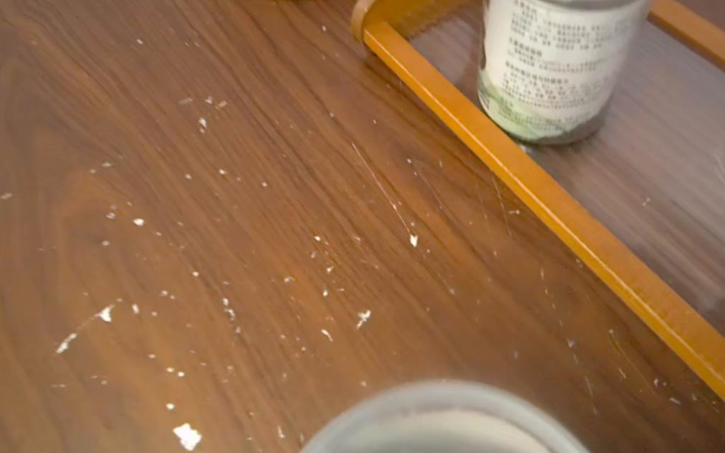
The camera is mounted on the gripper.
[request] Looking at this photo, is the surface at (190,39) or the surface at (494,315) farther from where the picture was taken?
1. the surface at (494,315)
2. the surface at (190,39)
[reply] 2. the surface at (190,39)
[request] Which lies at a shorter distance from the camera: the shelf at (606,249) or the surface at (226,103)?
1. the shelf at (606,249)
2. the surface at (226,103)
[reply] 1. the shelf at (606,249)
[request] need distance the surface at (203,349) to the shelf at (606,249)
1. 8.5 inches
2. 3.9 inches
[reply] 1. 8.5 inches
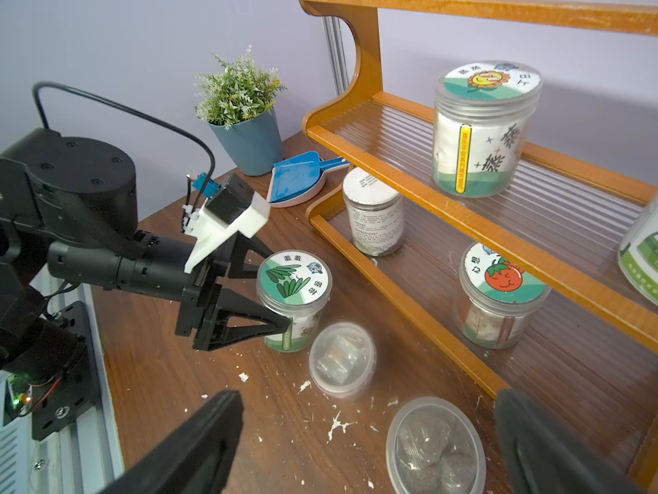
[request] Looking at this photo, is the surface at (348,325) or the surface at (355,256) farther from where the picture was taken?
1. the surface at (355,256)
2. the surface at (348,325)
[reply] 1. the surface at (355,256)
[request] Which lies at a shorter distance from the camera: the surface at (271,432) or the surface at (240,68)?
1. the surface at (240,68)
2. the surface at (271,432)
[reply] 2. the surface at (271,432)
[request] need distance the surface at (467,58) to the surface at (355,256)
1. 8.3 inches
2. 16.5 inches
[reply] 2. 16.5 inches
